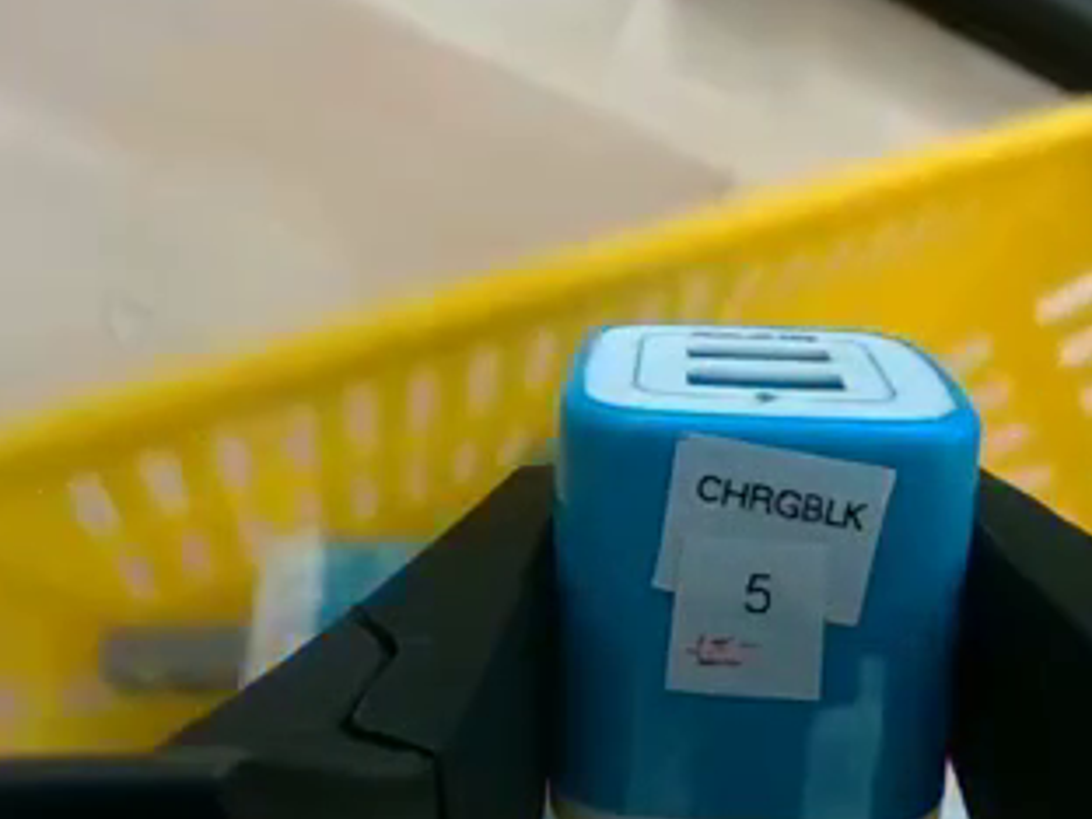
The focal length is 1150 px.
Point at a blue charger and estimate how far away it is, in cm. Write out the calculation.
Pixel: (764, 446)
Edge pixels: (560, 596), (952, 618)
Apparent size = sqrt((952 - 560)^2 + (618 - 596)^2) = 393 px
Real size ≈ 3.0 cm
Depth = focal length * real size / apparent size = 1150 * 3.0 / 393 = 8.8 cm
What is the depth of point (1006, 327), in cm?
17.3
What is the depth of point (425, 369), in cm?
12.2
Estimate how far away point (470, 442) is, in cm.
13.8
